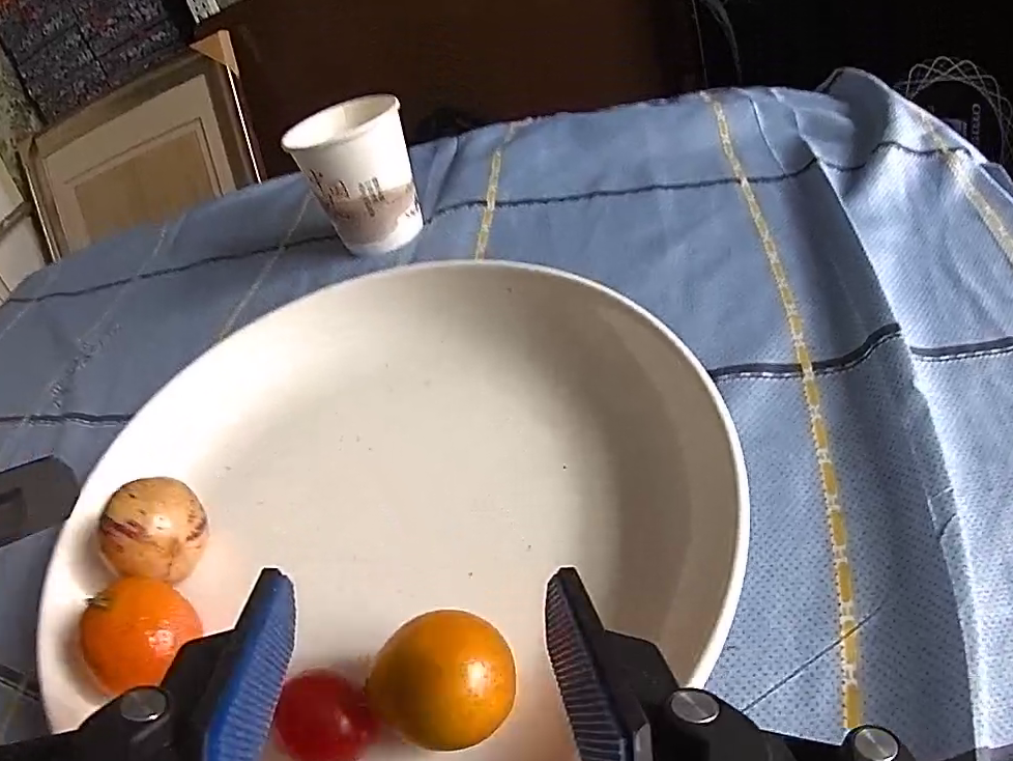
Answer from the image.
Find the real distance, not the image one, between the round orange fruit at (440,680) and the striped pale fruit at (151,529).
~123 millimetres
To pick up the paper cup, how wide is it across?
~61 millimetres
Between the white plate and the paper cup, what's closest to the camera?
The white plate
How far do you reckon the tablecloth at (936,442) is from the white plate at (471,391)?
~183 millimetres
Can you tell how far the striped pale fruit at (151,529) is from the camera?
~211 millimetres
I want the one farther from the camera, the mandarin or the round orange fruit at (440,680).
The mandarin
